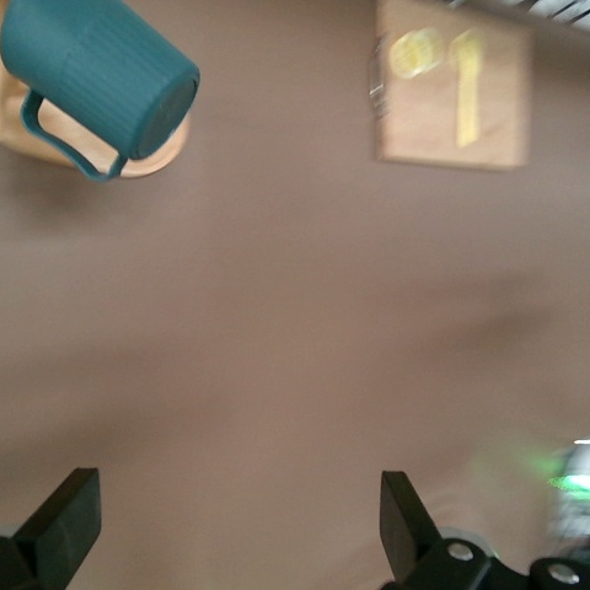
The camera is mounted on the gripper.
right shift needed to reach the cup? No.
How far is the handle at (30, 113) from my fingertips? 0.295 meters.
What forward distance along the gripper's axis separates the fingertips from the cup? 0.123 meters.
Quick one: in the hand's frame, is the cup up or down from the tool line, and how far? Up 0.192 meters.
